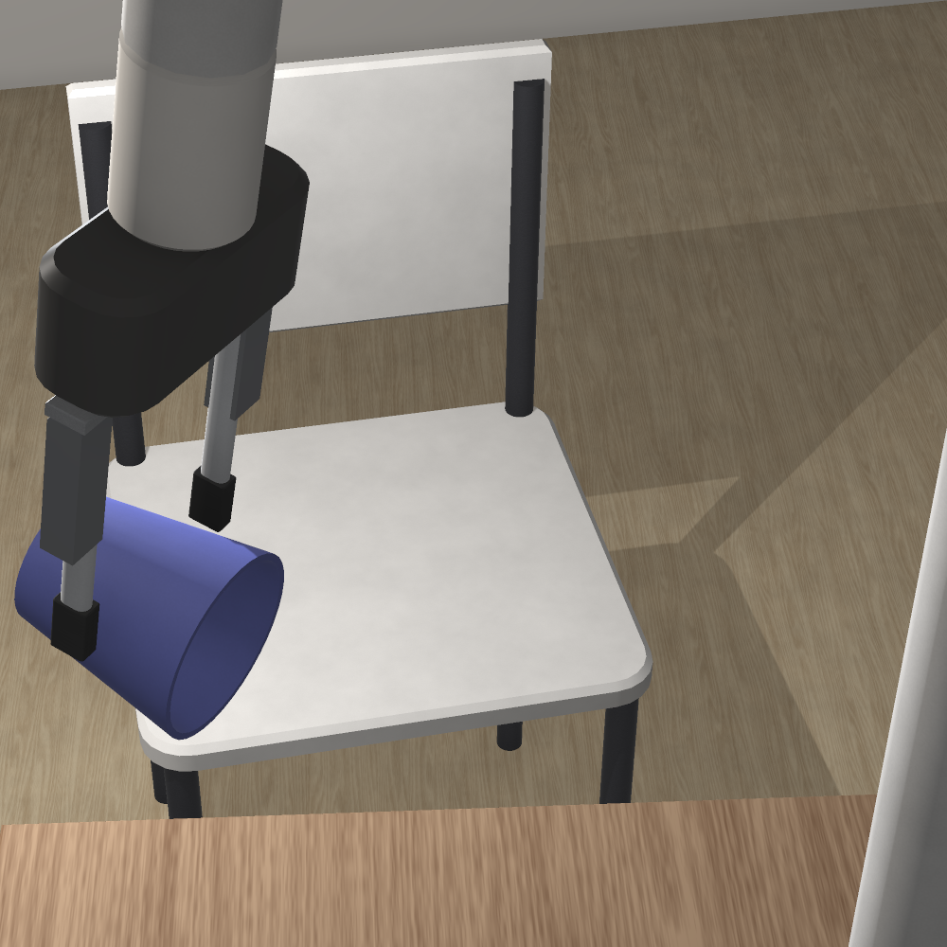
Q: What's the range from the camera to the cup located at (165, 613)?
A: Estimated at 83cm.
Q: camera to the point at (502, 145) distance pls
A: Around 196cm.
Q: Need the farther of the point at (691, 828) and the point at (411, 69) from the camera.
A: The point at (411, 69) is further away.
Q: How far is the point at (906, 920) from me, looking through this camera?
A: It's about 73cm away.
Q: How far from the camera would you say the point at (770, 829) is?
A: Approximately 116cm.
